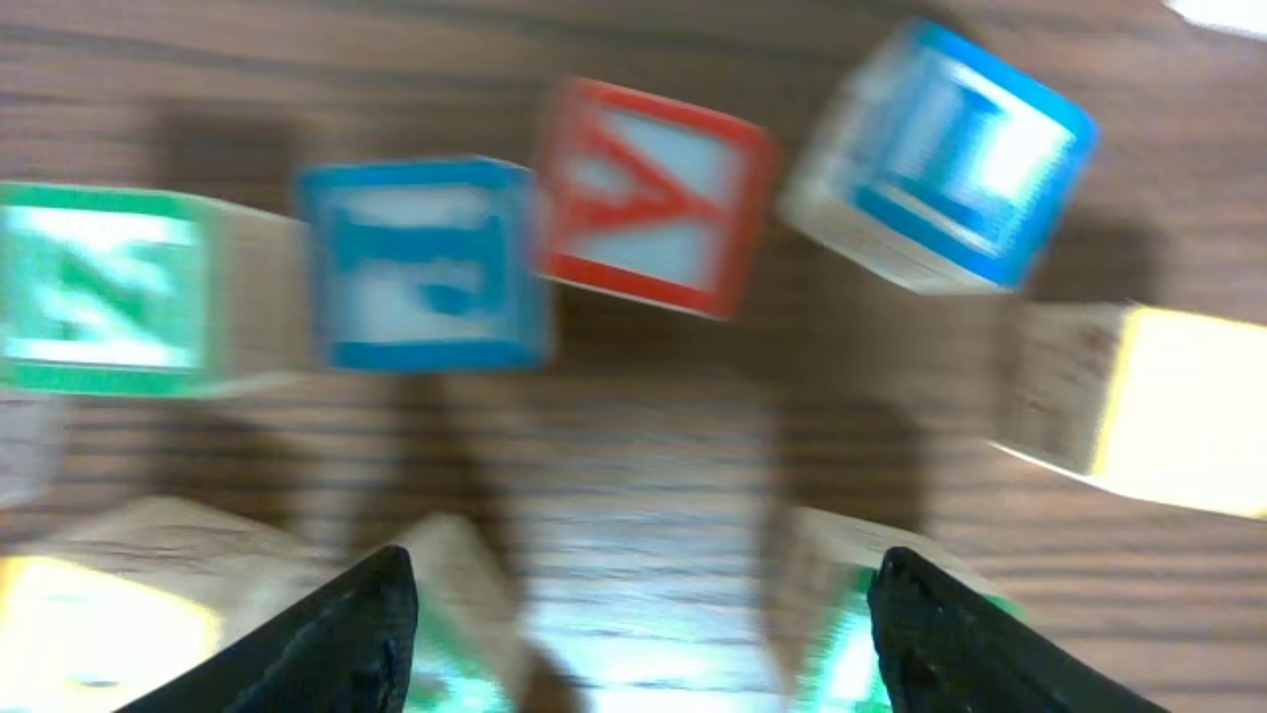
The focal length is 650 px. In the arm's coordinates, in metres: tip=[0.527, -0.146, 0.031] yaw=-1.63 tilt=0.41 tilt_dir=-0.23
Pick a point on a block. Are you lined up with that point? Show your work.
Block: at (947, 155)
Going straight down, the gripper lands at: (620, 515)
Gap right in the picture ≈ 0.047 m
Gap up in the picture ≈ 0.065 m
Picture right, in the arm's axes = (cos(yaw), sin(yaw)) = (cos(-1.63), sin(-1.63)) = (-0.059, -0.998)
Picture up, in the arm's axes = (-sin(yaw), cos(yaw)) = (0.998, -0.059)
Move = gap right * picture right + gap up * picture up = 0.047 * (-0.059, -0.998) + 0.065 * (0.998, -0.059) = (0.062, -0.051) m
New position = tip + move = (0.527, -0.146) + (0.062, -0.051) = (0.589, -0.197) m
Length of the move = sqrt(0.062^2 + (-0.051)^2) = 0.080 m
Lined up (within 0.02 m)? 0.080 >= 0.02, so no
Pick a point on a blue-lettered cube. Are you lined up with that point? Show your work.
Blue-lettered cube: at (428, 298)
Going straight down, the gripper lands at: (620, 515)
Gap right in the picture ≈ -0.031 m
Gap up in the picture ≈ 0.042 m
Picture right, in the arm's axes = (cos(yaw), sin(yaw)) = (cos(-1.63), sin(-1.63)) = (-0.059, -0.998)
Picture up, in the arm's axes = (-sin(yaw), cos(yaw)) = (0.998, -0.059)
Move = gap right * picture right + gap up * picture up = -0.031 * (-0.059, -0.998) + 0.042 * (0.998, -0.059) = (0.044, 0.028) m
New position = tip + move = (0.527, -0.146) + (0.044, 0.028) = (0.571, -0.118) m
Length of the move = sqrt(0.044^2 + 0.028^2) = 0.052 m
Lined up (within 0.02 m)? 0.052 >= 0.02, so no
